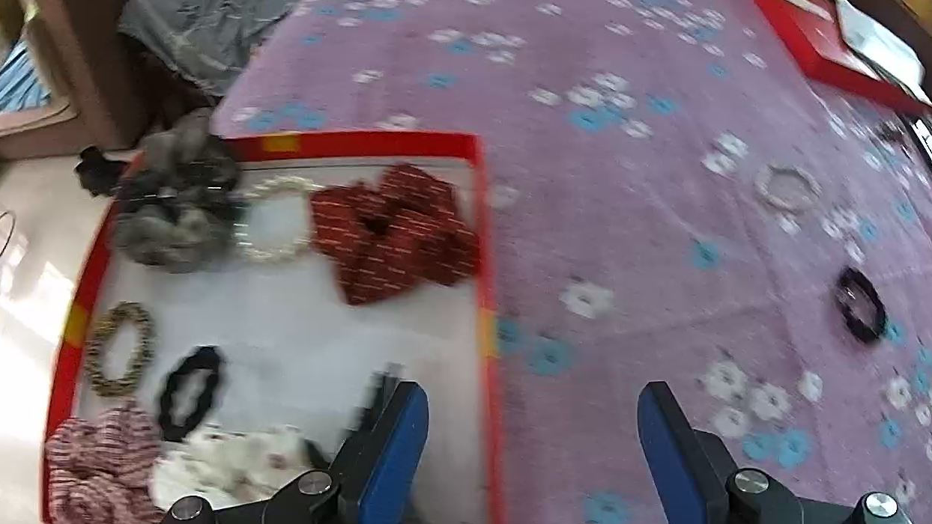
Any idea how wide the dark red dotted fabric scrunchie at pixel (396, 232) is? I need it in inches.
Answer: about 3.0 inches
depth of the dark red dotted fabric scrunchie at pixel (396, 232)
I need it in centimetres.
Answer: about 22.9 centimetres
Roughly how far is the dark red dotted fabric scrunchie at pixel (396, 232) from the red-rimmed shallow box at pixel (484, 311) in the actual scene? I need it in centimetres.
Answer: about 6.1 centimetres
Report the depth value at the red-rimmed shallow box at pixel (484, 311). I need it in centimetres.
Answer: about 22.9 centimetres
